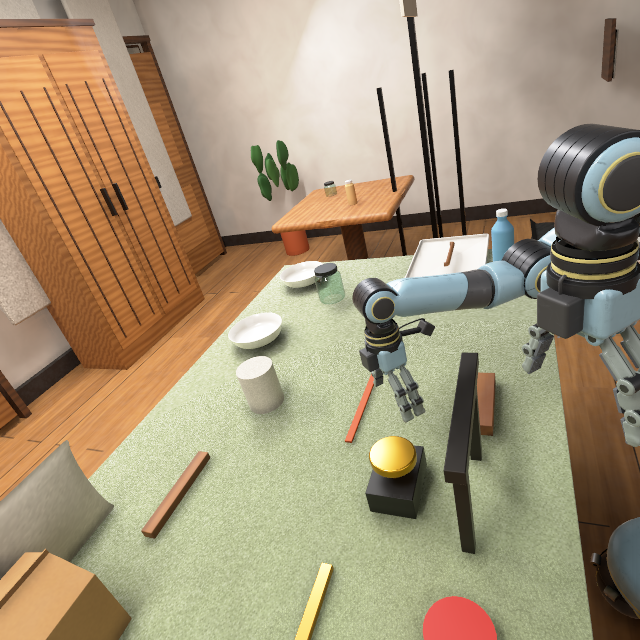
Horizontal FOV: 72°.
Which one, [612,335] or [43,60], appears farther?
[43,60]

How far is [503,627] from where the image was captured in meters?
0.640

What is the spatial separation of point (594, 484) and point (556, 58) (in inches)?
129.50

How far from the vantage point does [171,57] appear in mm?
4480

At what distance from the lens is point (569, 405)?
2058 mm

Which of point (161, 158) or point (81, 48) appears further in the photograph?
point (161, 158)

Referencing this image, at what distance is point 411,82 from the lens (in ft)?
12.688

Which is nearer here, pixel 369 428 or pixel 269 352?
pixel 369 428

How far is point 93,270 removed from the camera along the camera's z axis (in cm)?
311.7

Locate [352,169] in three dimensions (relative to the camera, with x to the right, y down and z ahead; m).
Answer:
(0.329, -1.524, 4.461)

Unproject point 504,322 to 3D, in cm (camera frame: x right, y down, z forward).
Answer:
(53.8, 0.7, 128.3)

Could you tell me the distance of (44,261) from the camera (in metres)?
3.018

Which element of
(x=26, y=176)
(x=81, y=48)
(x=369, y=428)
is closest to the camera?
(x=369, y=428)

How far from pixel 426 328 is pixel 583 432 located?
1.511 metres

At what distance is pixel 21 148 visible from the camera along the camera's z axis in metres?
2.678

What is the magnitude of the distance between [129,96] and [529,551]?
4.498 m

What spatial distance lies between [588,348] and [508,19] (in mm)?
2695

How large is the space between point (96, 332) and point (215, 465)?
261.2 cm

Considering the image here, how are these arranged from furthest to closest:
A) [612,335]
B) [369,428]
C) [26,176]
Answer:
[26,176]
[369,428]
[612,335]

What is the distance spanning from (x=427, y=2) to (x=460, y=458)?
4.047 meters

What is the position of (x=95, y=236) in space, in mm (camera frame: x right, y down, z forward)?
(-1594, -593, 3127)

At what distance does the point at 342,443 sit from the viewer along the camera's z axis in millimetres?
1026

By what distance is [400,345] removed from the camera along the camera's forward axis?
2.606 ft
